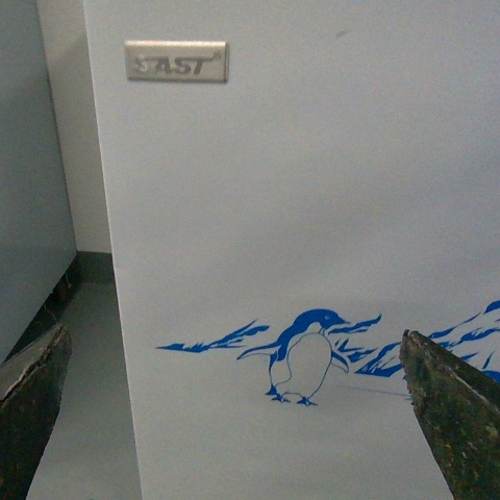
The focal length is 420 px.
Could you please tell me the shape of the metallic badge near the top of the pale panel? A horizontal rectangle
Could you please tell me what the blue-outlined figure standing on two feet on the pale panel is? It is a drawing of a penguin.
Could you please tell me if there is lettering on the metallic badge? Yes, there is lettering on the metallic badge.
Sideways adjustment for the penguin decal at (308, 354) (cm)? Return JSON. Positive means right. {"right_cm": 9.5}
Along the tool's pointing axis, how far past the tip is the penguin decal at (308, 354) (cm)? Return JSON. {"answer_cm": 21.0}
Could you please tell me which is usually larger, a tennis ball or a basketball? A basketball is larger than a tennis ball.
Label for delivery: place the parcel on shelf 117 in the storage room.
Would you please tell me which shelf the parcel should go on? The parcel should go on shelf 117.
